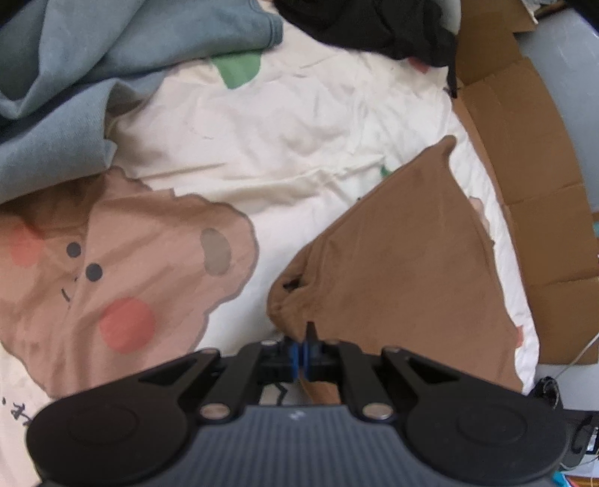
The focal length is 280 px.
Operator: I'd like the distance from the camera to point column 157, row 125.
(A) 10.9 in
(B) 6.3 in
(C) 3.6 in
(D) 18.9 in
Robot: B
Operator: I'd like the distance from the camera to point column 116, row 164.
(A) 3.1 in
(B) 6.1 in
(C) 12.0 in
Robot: B
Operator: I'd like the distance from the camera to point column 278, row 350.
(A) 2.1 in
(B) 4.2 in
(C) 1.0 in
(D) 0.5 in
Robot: B
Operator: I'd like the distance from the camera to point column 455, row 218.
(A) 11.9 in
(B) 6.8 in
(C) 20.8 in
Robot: A
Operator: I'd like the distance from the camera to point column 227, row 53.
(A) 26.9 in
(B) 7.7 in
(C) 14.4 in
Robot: B
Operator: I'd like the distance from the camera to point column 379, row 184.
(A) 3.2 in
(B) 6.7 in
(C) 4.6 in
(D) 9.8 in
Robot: D
